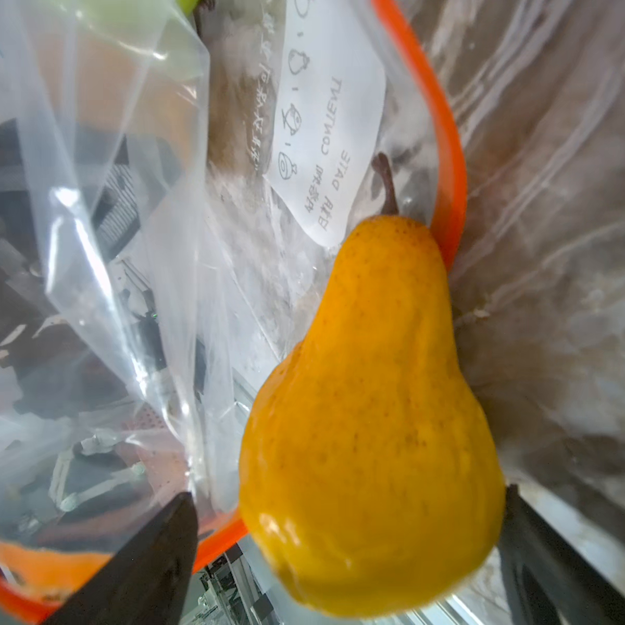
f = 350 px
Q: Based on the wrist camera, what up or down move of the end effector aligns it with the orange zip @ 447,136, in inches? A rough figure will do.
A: Up: 3 inches
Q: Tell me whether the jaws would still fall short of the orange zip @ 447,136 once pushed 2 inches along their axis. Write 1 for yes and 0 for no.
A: 0
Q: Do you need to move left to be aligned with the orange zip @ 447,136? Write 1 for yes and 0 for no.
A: 0
